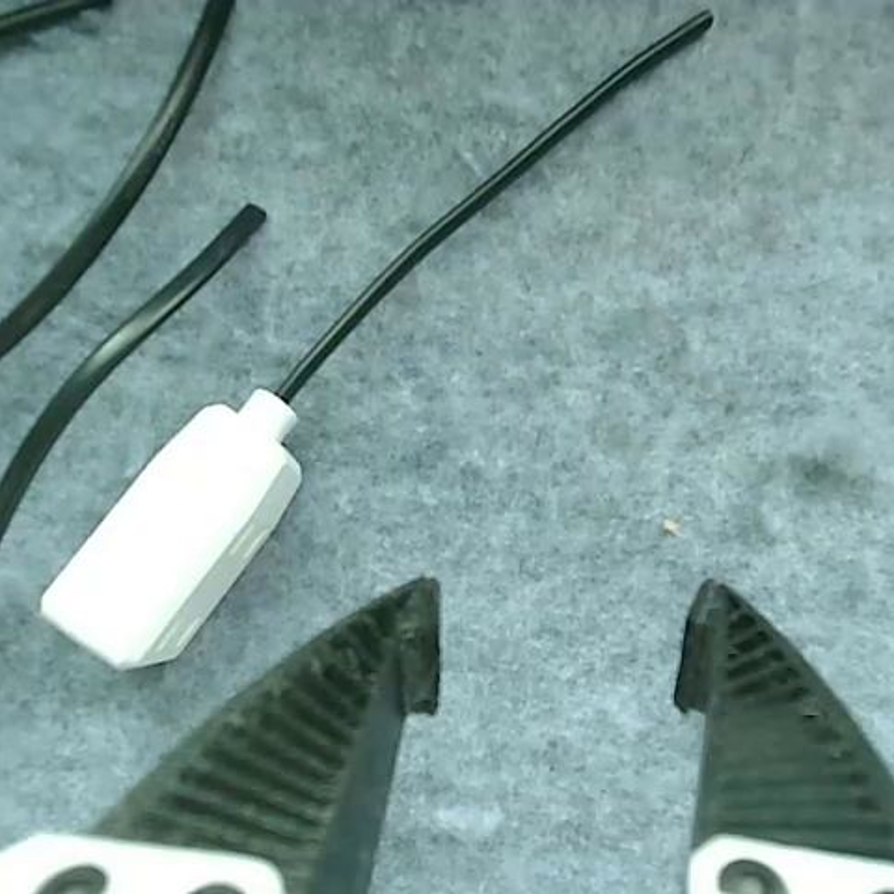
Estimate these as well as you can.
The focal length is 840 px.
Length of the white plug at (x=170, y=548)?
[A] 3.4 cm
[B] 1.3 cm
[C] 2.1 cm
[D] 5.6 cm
[D] 5.6 cm
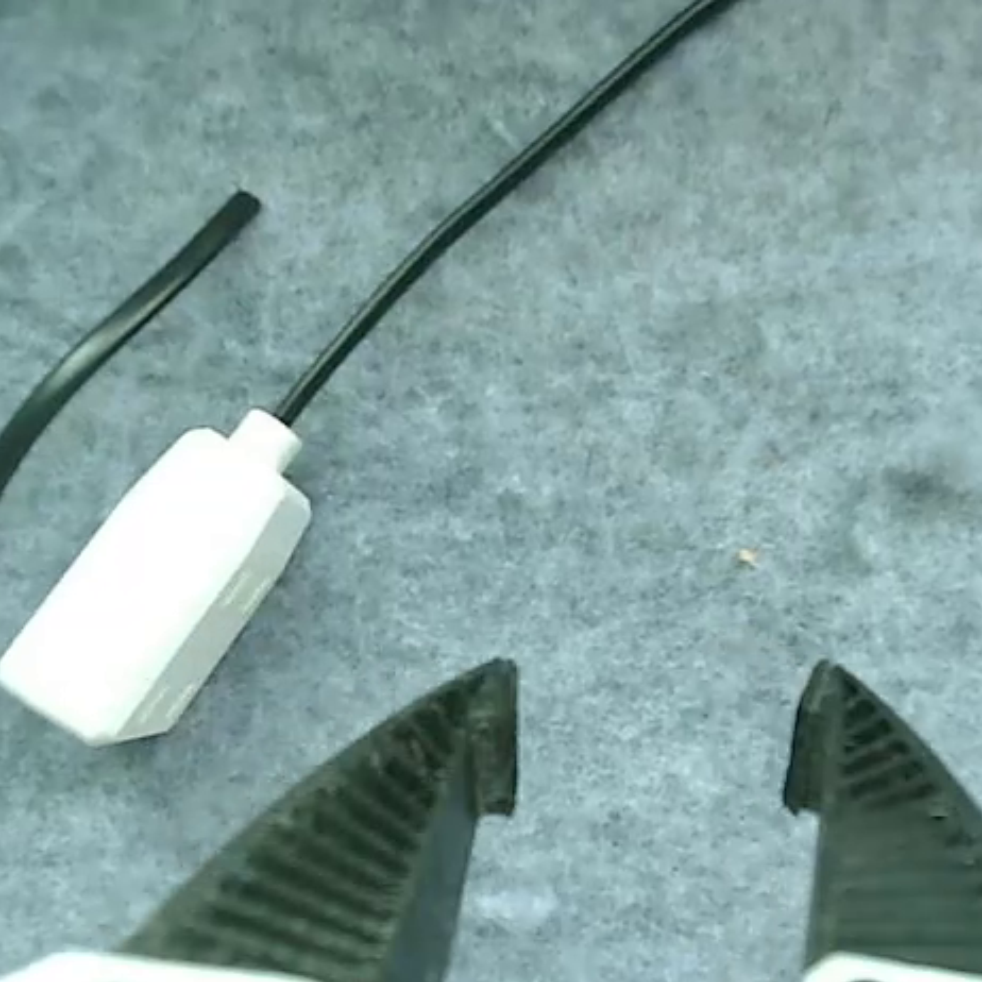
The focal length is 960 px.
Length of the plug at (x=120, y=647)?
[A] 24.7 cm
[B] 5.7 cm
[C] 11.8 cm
[B] 5.7 cm
